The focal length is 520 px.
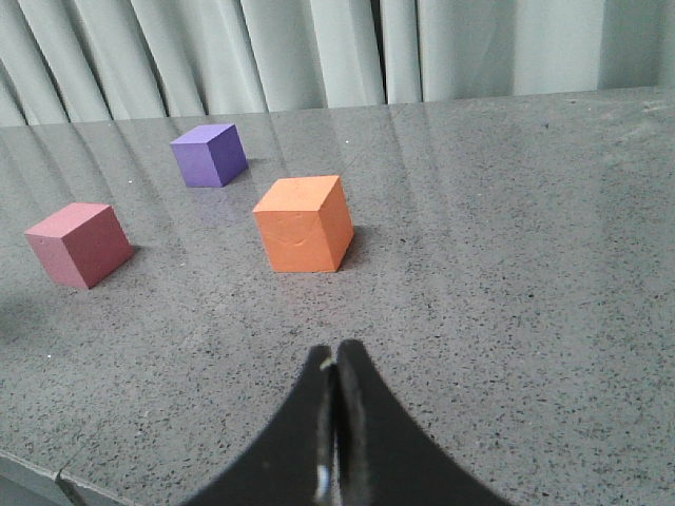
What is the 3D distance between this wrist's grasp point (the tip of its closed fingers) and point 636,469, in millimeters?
202

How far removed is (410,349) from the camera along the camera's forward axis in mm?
340

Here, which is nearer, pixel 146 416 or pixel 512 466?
pixel 512 466

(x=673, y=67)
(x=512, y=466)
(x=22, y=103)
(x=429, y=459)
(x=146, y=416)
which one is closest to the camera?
(x=429, y=459)

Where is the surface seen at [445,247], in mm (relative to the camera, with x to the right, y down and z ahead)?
(92, 5, 430)

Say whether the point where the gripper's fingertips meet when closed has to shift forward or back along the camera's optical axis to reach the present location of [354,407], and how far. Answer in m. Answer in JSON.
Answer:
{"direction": "back", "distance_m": 0.031}

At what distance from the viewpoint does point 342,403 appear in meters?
0.092

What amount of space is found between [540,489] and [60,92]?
117.2 cm

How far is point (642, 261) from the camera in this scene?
1.193 ft

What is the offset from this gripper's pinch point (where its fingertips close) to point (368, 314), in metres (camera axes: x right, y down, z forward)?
(0.022, 0.022, 0.263)

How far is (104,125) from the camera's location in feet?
3.412

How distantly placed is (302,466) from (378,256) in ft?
1.227

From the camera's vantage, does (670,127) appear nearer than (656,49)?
Yes

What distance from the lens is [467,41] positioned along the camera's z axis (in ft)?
2.275

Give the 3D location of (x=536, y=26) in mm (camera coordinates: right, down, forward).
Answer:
(253, -268, 655)

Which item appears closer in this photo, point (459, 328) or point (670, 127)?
point (459, 328)

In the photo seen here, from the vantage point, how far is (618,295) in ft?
1.118

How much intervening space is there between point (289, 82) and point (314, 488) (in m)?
0.837

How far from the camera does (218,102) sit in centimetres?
93.9

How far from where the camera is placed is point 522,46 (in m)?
0.679

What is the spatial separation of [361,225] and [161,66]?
61.6 centimetres

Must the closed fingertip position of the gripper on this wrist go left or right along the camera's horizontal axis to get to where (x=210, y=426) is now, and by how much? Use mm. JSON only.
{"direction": "left", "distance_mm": 79}

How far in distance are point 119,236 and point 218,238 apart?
9.6 centimetres

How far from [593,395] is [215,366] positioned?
24.0 cm

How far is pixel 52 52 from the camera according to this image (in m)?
1.004

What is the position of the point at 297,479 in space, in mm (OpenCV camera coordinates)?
(-5, 30, 66)

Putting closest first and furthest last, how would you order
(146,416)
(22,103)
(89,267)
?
(146,416)
(89,267)
(22,103)
